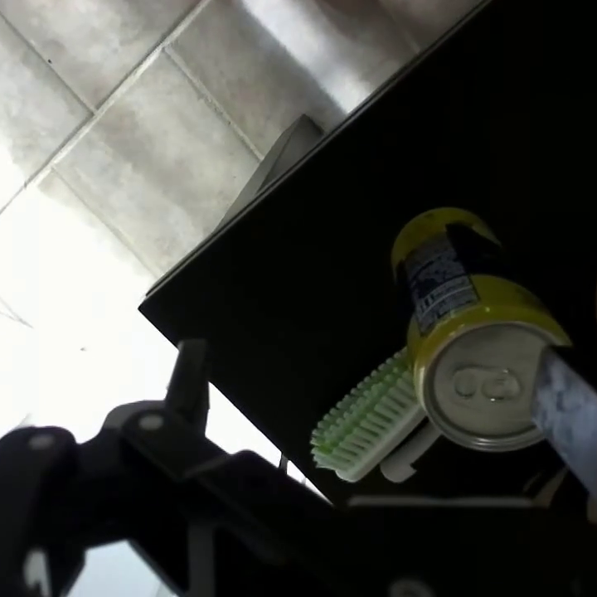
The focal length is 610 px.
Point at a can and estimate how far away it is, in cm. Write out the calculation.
Pixel: (481, 330)
Opposite edges: (407, 341), (550, 315)
Apparent span = sqrt((550 - 407)^2 + (341 - 315)^2) = 145 px
True span: about 5.2 cm
Depth = focal length * true span / apparent span = 610 * 5.2 / 145 = 21.9 cm
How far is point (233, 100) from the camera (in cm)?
101.9
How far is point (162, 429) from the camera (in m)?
0.11
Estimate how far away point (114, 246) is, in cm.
116.8
